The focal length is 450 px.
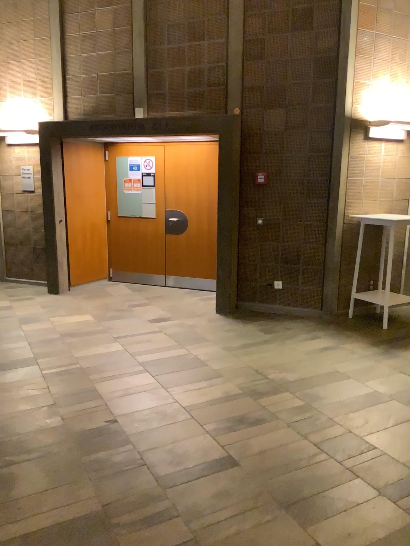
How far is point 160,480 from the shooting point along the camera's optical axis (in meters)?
2.32

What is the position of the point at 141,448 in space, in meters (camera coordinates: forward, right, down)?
(2.60, -0.36, 1.04)

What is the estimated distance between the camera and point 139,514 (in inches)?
82.4

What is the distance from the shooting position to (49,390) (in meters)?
3.31

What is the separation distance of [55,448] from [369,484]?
5.64ft

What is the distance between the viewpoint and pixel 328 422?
9.57 ft

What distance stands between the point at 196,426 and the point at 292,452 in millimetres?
612

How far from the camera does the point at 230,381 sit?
350 centimetres

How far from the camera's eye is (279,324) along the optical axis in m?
4.95

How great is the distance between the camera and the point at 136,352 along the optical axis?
13.4ft

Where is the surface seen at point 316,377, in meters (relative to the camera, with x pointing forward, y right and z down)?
(3.60, 0.89, 0.88)

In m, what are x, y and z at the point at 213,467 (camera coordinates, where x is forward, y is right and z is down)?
(2.44, 0.05, 1.08)

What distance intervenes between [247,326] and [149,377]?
1.62 m

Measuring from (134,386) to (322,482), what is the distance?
1560 mm

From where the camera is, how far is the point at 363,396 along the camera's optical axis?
3.29 metres

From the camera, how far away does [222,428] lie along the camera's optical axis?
2.83m
